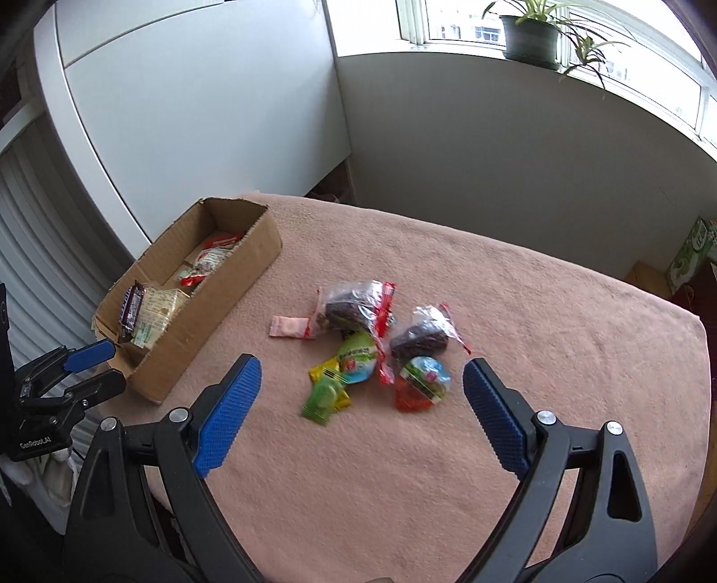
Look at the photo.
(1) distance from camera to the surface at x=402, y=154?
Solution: 0.704 meters
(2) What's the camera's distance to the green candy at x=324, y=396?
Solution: 0.202 meters
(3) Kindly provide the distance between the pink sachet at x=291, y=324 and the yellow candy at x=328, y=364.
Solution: 0.058 meters
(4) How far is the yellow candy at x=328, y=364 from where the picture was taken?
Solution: 0.230 meters
